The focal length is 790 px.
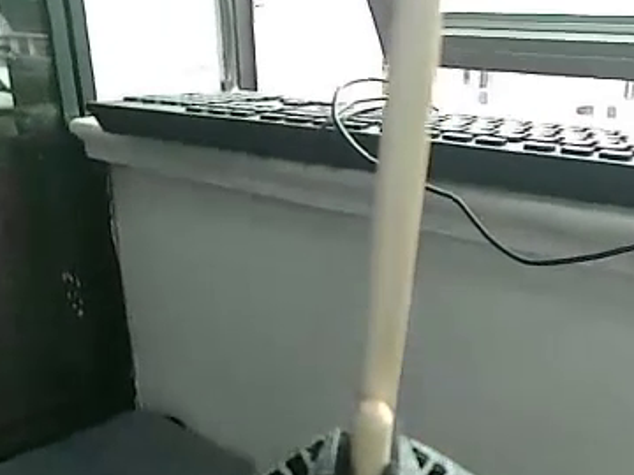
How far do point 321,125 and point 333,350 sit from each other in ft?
0.579

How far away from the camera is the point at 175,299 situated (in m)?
0.682

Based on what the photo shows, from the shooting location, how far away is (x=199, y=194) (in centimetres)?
62.2

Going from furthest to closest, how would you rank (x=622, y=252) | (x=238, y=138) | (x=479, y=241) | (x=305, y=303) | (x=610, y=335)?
(x=305, y=303) → (x=238, y=138) → (x=479, y=241) → (x=610, y=335) → (x=622, y=252)

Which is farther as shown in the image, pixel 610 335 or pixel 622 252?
pixel 610 335

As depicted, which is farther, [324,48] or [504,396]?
[324,48]

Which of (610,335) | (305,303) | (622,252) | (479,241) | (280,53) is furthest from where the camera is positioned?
(280,53)

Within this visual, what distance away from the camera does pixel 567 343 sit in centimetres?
43.1

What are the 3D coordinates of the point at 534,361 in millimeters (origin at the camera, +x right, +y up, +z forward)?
(127, -72, 450)

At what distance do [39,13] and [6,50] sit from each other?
0.039 metres

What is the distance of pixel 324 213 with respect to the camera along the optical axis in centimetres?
53.7

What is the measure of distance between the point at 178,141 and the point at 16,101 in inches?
7.44

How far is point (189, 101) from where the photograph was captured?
598mm

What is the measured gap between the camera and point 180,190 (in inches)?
25.07

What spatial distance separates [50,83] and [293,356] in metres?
0.300

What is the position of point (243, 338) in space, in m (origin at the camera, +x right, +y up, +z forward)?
(-0.057, -0.080, 0.633)

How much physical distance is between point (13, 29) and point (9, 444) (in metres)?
0.342

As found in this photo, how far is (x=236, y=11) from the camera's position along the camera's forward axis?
767 mm

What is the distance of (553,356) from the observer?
440 millimetres

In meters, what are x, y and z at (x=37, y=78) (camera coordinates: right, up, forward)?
(-0.219, 0.125, 0.680)

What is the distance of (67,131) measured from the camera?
68.7 centimetres

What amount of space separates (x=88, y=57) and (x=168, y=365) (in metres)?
0.262

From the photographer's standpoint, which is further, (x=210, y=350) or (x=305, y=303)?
(x=210, y=350)
